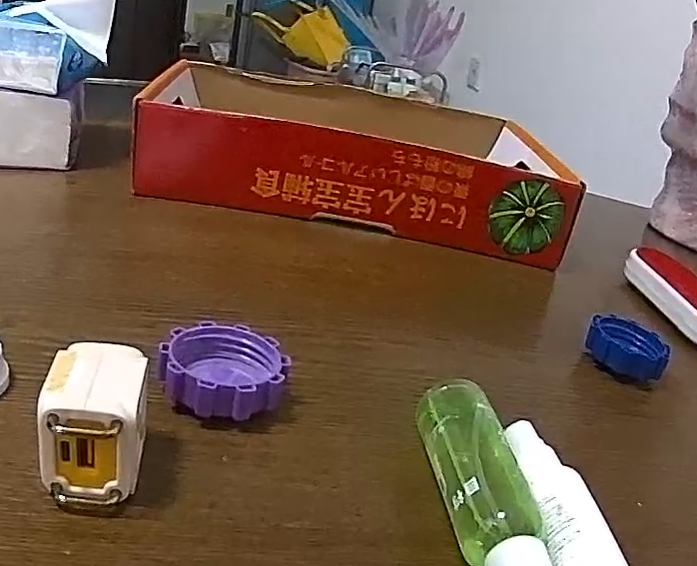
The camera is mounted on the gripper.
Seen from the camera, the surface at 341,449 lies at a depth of 30.2 cm.
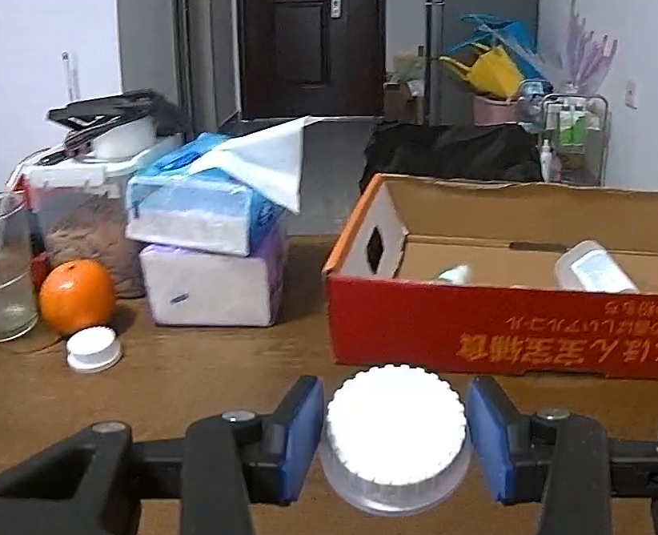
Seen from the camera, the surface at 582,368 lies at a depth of 37.9 cm.
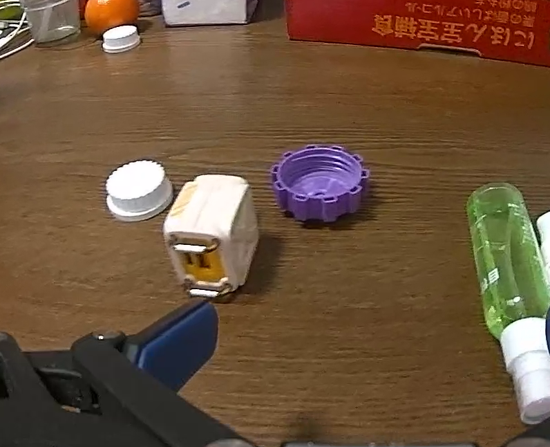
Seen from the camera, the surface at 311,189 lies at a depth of 30.4 cm.
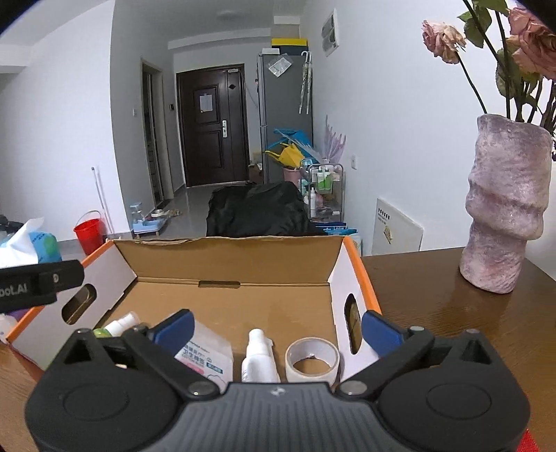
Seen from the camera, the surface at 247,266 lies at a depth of 32.7 cm.
